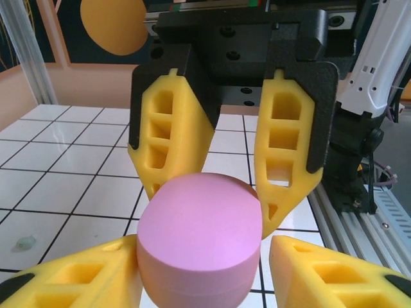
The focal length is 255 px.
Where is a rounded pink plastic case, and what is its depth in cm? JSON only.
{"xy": [200, 240], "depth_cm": 7.1}
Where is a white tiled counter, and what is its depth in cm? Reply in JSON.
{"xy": [57, 167], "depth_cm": 51.0}
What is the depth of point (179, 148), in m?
0.108
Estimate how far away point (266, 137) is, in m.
0.097
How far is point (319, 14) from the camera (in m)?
0.092
